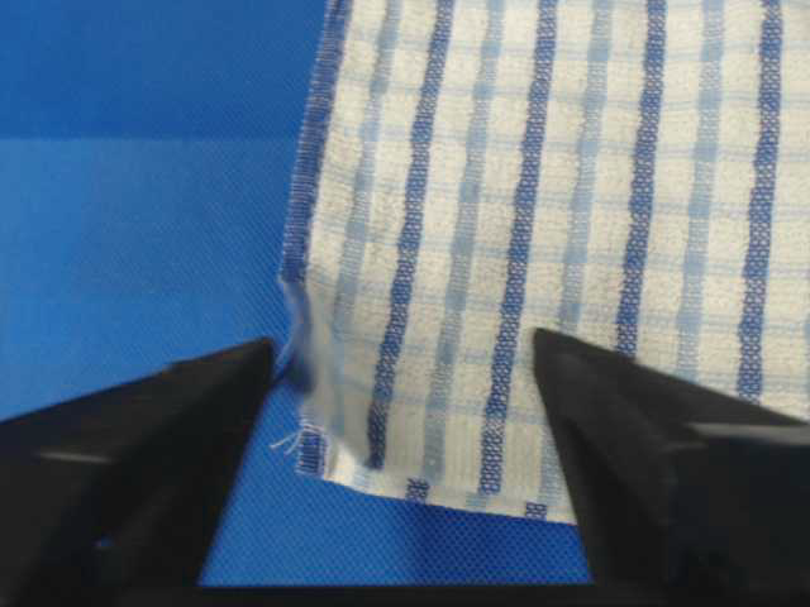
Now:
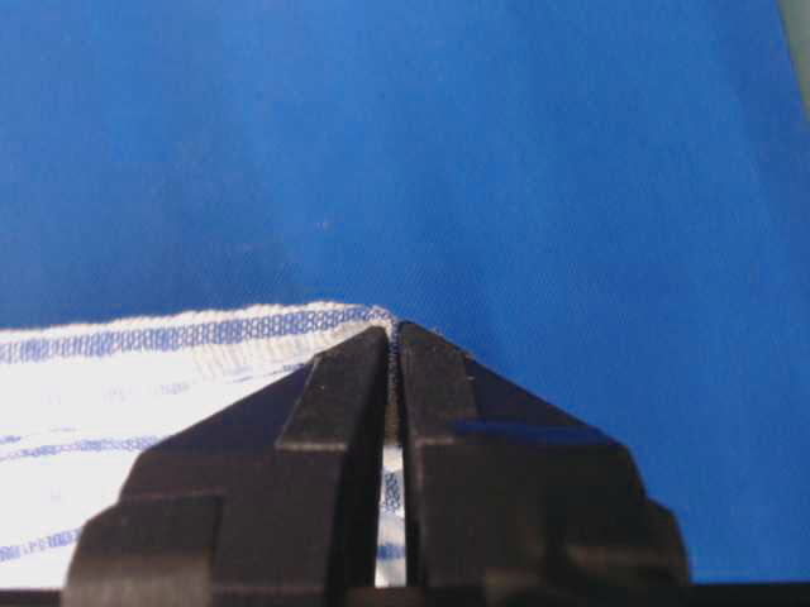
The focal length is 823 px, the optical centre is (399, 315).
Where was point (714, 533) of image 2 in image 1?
out of view
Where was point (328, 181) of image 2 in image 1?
out of view
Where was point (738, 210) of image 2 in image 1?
out of view
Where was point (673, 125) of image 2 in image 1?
out of view
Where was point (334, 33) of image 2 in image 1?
out of view
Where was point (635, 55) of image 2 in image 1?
out of view
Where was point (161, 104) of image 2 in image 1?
out of view
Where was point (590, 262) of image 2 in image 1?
out of view
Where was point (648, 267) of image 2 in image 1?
out of view
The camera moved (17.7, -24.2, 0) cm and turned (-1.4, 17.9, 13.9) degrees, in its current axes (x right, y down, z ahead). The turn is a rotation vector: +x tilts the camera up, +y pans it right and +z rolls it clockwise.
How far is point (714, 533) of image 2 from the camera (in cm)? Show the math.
Match in image 1: out of view, so can't triangulate
Depth by eye ≈ 25.7 cm
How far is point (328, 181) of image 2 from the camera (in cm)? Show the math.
Match in image 1: out of view, so can't triangulate
Depth by eye ≈ 26.1 cm
